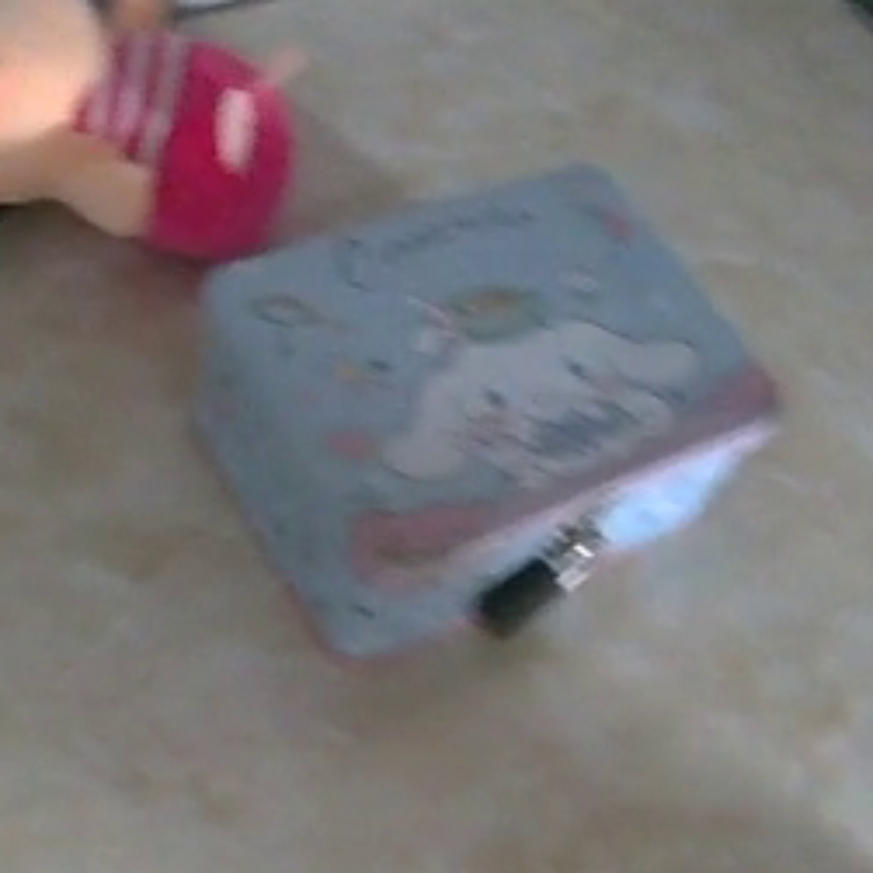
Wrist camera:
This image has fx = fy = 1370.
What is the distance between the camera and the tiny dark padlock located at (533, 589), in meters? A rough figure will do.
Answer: About 0.47 m
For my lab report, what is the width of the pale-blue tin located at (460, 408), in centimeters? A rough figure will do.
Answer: About 19 cm
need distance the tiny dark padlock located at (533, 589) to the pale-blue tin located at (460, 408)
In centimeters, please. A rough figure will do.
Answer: About 7 cm
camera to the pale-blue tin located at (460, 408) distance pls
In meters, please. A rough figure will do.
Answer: About 0.45 m
